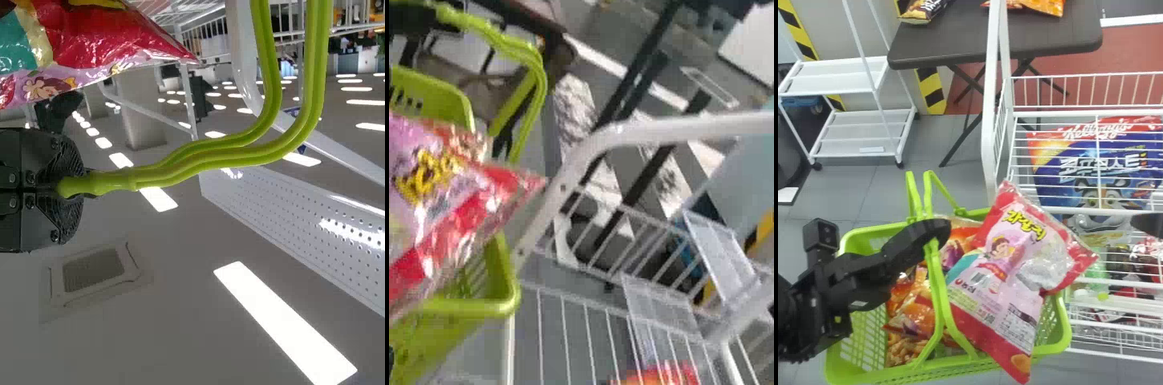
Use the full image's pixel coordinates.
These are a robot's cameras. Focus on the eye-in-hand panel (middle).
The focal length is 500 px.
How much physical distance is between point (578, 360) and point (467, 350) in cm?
40.3

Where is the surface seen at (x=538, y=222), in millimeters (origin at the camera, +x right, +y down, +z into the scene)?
(-36, 25, 419)

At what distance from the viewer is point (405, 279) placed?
0.277m

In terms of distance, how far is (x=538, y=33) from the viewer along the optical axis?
1279 millimetres

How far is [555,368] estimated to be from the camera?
166.0 centimetres

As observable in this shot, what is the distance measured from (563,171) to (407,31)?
155 millimetres

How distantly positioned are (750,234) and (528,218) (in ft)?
6.016

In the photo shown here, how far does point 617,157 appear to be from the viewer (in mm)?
3373

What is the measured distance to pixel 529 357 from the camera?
1.649 m

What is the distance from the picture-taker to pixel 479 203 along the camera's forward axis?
0.305 meters

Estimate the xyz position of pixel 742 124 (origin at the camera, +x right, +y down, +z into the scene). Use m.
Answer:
(0.125, -0.053, 0.388)

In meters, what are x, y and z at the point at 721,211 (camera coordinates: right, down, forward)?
(0.634, 0.088, 2.262)

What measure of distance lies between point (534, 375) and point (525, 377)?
34 mm

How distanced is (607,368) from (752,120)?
60.79 inches

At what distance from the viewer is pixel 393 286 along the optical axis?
0.275 m

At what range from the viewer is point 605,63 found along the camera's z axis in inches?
202.41

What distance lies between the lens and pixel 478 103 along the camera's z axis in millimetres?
1894
